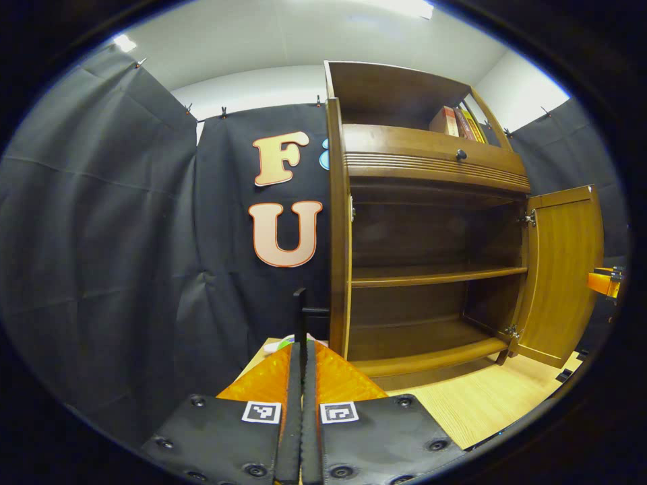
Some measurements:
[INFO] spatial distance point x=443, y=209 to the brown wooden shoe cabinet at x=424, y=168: 0.433 m
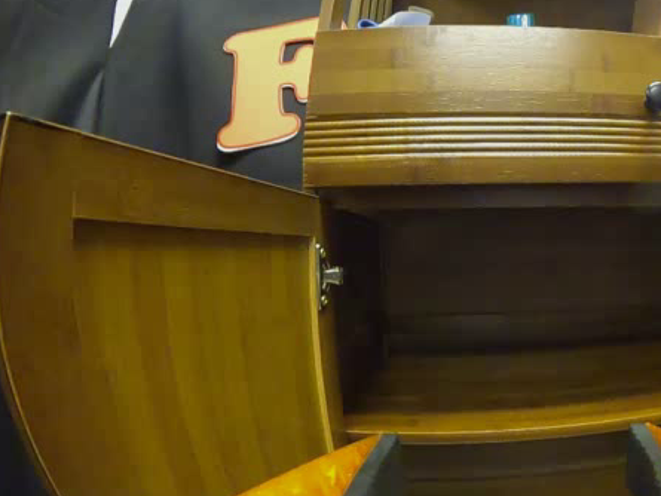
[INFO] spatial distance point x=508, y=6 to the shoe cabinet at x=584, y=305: 0.609 m
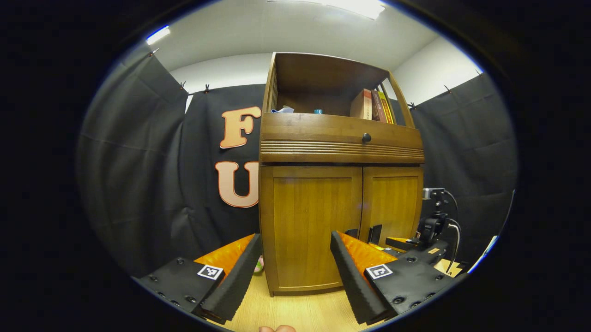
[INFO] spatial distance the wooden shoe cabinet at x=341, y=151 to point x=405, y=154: 0.237 m
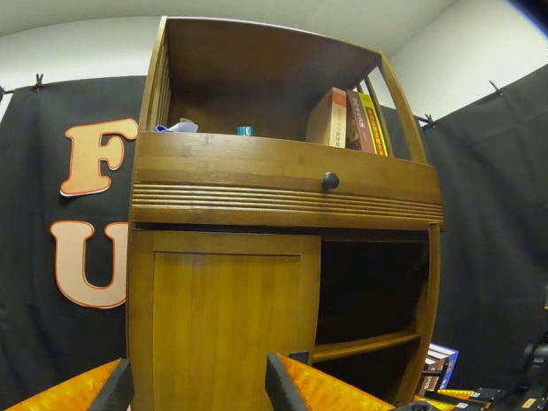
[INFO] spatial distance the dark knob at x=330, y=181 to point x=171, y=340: 0.348 m
